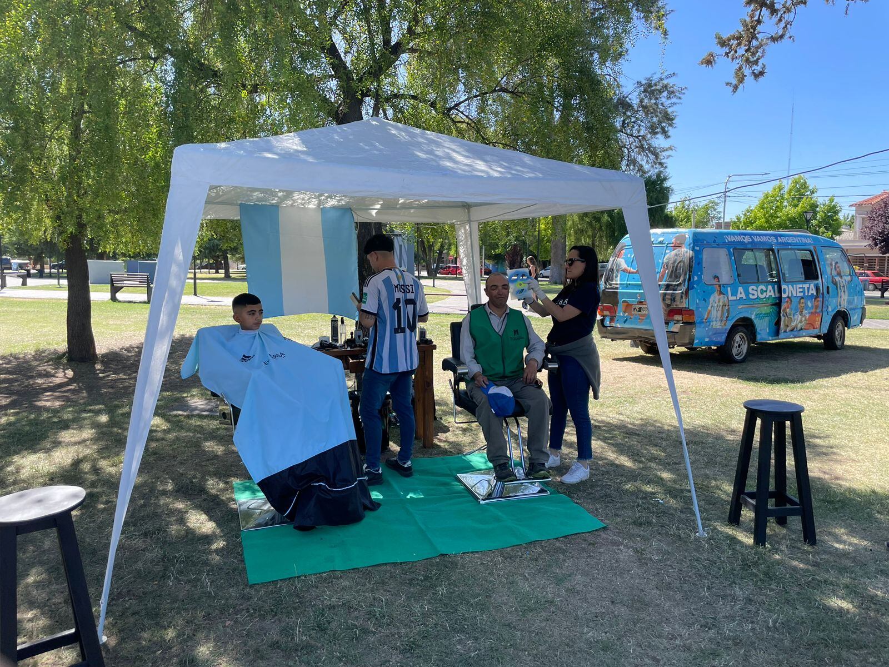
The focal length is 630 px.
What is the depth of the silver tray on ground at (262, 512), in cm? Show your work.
Opposite edges: (241, 529), (289, 522)
Physical size ≈ 30.5 cm
Size in the image = √((289 − 241)² + (529 − 522)²) = 49 px
Depth = focal length × physical size ÷ size in the image = 630 × 30.5 ÷ 49 = 392.1 cm
